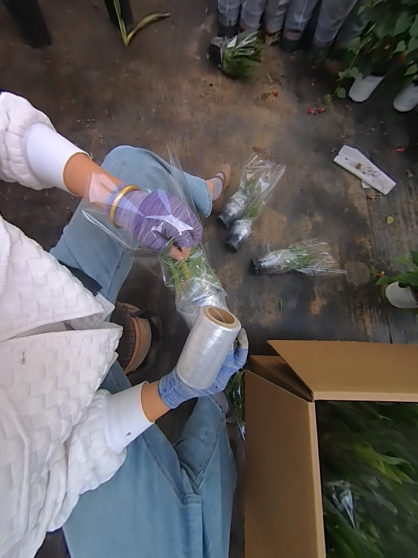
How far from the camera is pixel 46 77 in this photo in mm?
976

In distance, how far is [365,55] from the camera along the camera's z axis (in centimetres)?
82.1

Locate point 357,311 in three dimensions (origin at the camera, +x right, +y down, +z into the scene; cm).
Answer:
(60.3, 13.3, 74.7)

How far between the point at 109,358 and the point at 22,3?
1677 mm

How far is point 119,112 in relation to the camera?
894 mm

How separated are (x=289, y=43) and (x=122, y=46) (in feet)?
3.056

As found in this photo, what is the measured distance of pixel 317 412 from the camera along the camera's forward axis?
55.6cm

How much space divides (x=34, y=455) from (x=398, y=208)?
134.3 centimetres

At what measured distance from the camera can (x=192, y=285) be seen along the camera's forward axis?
1.043 ft

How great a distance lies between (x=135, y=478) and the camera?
0.283 metres

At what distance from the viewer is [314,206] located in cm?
84.9

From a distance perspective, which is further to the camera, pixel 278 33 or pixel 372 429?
pixel 278 33

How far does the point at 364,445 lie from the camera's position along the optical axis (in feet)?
1.331

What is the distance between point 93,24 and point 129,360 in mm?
1832

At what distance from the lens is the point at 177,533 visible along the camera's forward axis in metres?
0.250

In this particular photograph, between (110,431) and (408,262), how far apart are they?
116.5 cm

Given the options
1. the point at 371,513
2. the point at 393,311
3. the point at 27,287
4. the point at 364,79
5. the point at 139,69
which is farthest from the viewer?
the point at 139,69

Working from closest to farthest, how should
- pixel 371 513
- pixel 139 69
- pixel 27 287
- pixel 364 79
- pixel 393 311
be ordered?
pixel 27 287 → pixel 371 513 → pixel 393 311 → pixel 364 79 → pixel 139 69

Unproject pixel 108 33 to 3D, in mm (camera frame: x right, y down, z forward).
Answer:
(-565, -1379, 1038)

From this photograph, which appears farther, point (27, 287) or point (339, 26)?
point (339, 26)

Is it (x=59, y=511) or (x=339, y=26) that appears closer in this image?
(x=59, y=511)

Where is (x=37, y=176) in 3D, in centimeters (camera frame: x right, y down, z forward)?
(-26.5, -15.7, 28.4)

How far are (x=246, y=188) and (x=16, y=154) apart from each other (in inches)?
28.15
